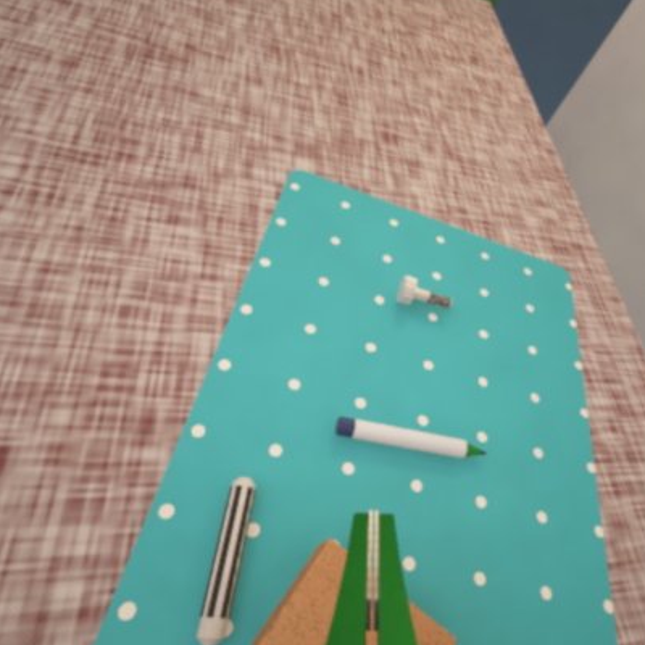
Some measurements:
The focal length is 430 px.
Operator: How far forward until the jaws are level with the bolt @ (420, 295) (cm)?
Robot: Around 20.5 centimetres.
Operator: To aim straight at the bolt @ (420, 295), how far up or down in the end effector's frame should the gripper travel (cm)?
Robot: 0.7 centimetres up.
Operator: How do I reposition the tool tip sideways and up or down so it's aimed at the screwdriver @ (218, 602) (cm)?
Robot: 6.6 centimetres left, 7.9 centimetres down.
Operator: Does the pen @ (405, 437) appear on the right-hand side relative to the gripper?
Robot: Yes.
